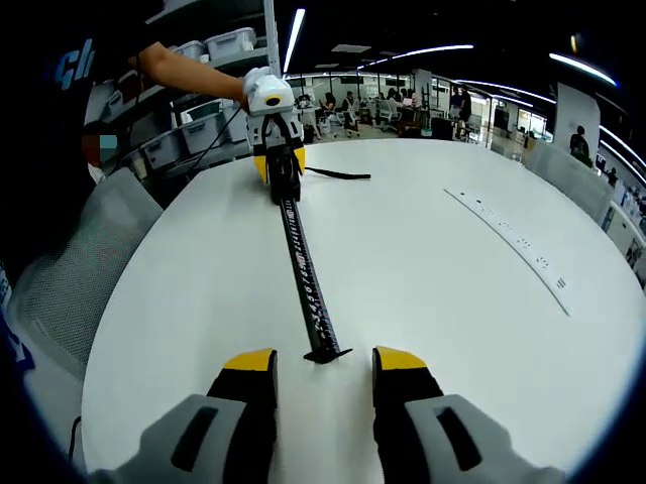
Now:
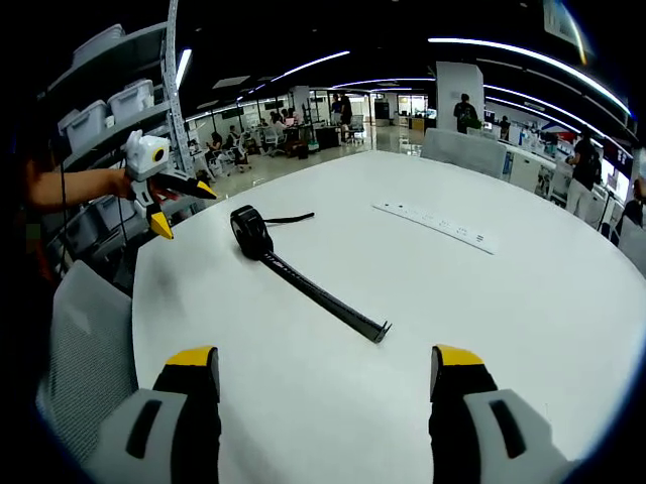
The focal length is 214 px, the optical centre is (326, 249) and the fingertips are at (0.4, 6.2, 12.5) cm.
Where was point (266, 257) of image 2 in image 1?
[286, 204]
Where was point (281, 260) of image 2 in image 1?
[296, 211]
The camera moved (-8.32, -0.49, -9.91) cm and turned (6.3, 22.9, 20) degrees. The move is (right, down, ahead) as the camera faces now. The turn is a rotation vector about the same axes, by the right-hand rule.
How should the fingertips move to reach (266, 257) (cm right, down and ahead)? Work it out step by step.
In image 1: (286, 204)
Lens distortion: small
With the camera's turn undone = (286, 204) rotated by (-6.3, -22.9, -20) degrees = (175, 258)
Shift in x = 175 - 266 = -91 px
Pixels from centre = 175 - 326 = -151 px
Depth = (focal length * move right - pixels from centre * move ahead) / shift = (214 * (-8.32) - (-151) * (-9.91)) / (-91) = (-1780.48 - 1496.41) / (-91) = -3276.89 / (-91) = 36.0 cm
Right of the camera ≈ -10.3 cm
Down from the camera ≈ 1.4 cm
From the fingertips = (right, down, depth) - fingertips = (-10.3, 1.4, 36.0) - (0.4, 6.2, 12.5) = (-10.7, -4.8, 23.5) cm
Between the fingers? no
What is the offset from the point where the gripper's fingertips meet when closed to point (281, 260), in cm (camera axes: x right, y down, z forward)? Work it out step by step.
In image 1: (296, 211)
Lens distortion: small
With the camera's turn undone = (296, 211) rotated by (-6.3, -22.9, -20) degrees = (191, 261)
Shift in x = 191 - 281 = -90 px
Pixels from centre = 191 - 326 = -135 px
Depth = (focal length * move right - pixels from centre * move ahead) / shift = (214 * (-8.32) - (-135) * (-9.91)) / (-90) = (-1780.48 - 1337.85) / (-90) = -3118.33 / (-90) = 34.6 cm
Right of the camera ≈ -7.5 cm
Down from the camera ≈ 1.8 cm
From the fingertips = (right, down, depth) - fingertips = (-7.5, 1.8, 34.6) - (0.4, 6.2, 12.5) = (-7.9, -4.4, 22.1) cm
Between the fingers? no
